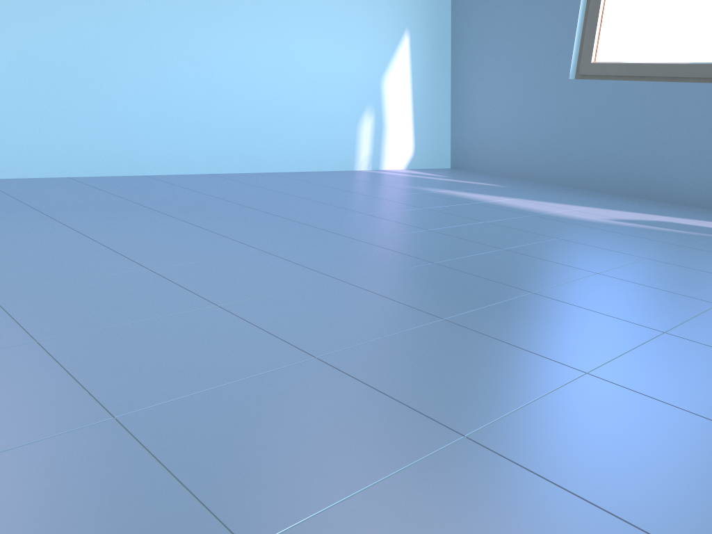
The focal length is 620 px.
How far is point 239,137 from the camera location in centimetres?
368

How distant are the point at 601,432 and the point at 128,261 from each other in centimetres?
129

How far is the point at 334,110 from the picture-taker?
13.4 ft

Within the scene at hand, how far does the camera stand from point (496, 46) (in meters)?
4.52

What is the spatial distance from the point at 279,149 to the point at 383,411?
3.10 metres

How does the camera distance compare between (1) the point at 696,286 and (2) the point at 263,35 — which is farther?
(2) the point at 263,35

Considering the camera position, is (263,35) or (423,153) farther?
(423,153)

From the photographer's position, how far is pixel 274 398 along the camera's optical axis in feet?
3.31

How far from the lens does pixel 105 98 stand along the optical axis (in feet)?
10.3

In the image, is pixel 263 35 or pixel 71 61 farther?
pixel 263 35

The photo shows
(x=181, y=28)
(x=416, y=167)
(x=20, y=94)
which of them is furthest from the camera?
(x=416, y=167)

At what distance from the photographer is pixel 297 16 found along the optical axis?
3782mm

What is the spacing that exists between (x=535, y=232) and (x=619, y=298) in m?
0.88

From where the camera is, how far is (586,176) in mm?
4151

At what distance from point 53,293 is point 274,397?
2.34 ft

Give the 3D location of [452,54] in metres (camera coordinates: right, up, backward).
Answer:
(0.76, 1.65, -4.80)

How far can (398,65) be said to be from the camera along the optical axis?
4.43 meters

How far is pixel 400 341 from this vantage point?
128cm

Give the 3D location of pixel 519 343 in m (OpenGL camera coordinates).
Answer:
(0.35, -0.16, -1.32)

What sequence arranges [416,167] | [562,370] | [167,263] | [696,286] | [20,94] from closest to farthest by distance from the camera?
[562,370], [167,263], [696,286], [20,94], [416,167]

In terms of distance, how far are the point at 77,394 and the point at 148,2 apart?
275cm

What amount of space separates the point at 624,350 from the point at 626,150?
300 centimetres

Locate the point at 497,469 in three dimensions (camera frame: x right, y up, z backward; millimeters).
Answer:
(196, -280, -852)
